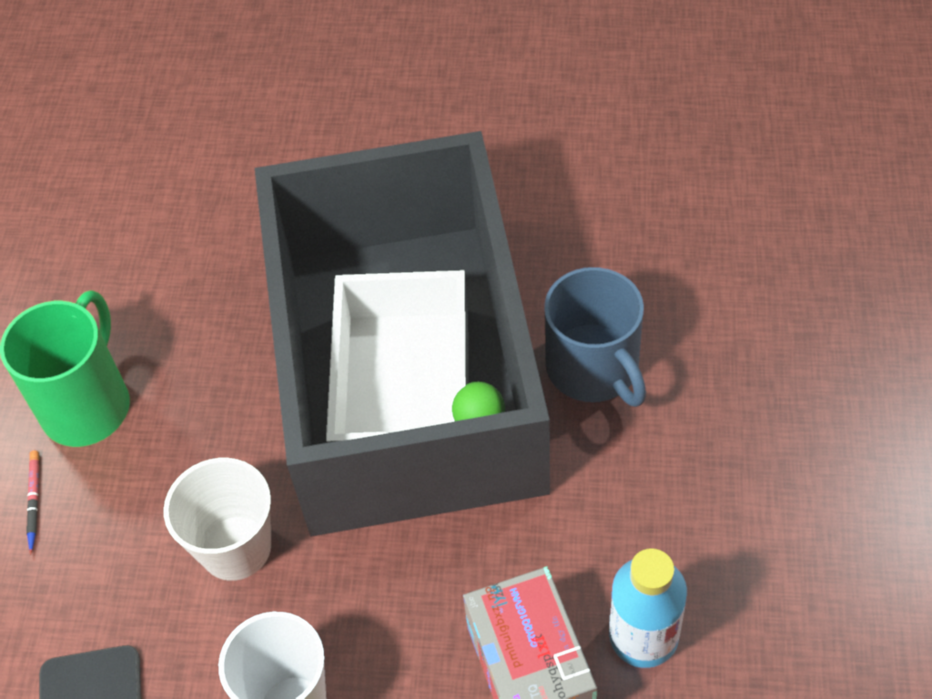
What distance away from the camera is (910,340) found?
48.65 inches

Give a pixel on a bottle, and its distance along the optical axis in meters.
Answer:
[647,609], 1.010 meters

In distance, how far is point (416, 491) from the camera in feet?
3.707

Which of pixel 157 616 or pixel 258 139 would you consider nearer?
pixel 157 616

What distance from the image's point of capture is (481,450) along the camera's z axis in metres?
1.094

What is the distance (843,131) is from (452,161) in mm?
400

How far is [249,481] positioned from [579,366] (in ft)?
0.935

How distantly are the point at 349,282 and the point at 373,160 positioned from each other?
0.108 metres

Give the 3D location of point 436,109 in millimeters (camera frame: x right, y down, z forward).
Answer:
(-30, -240, 1419)

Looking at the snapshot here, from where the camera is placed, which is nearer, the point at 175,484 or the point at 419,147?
the point at 175,484

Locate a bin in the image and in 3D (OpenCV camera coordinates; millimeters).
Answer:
(396, 352), at (-61, 3, 1252)

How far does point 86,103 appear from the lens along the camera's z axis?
145.2 centimetres

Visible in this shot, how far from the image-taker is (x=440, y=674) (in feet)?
3.578

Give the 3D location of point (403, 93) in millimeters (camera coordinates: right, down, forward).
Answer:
(-63, -259, 1434)

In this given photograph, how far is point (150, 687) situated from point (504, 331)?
15.79 inches

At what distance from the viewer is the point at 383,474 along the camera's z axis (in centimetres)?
109.8

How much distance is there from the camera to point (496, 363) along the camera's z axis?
1.243 metres

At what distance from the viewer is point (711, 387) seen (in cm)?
122.1

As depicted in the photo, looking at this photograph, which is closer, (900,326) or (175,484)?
(175,484)
